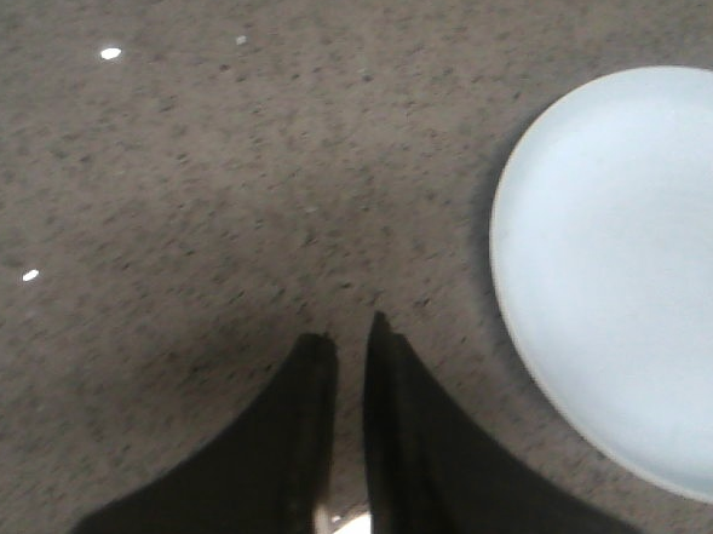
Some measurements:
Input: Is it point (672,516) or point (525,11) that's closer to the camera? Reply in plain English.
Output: Between point (672,516) and point (525,11), the one more in the foreground is point (672,516).
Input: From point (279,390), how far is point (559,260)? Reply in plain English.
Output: From point (279,390) to point (559,260) it is 188 mm.
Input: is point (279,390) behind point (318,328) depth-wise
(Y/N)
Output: N.
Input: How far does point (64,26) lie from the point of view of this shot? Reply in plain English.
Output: Point (64,26) lies at roughly 258 mm from the camera.
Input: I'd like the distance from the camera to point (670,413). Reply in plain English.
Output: Along the camera's viewing axis, point (670,413) is 244 mm out.
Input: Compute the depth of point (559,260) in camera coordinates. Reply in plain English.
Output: The depth of point (559,260) is 253 mm.
